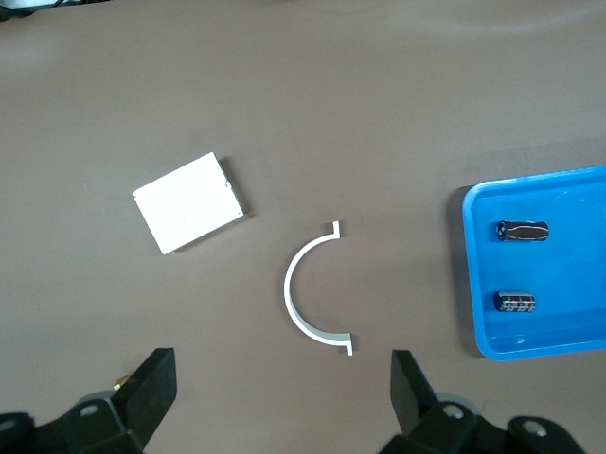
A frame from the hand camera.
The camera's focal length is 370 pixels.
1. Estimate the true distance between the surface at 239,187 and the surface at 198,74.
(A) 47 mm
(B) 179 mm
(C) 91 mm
B
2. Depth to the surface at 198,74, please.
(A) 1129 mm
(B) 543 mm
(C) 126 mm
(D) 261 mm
B
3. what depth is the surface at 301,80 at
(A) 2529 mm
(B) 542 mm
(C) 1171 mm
B
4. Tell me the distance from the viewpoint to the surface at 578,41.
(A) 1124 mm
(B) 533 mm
B
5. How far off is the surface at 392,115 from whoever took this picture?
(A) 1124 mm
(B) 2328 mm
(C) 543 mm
C
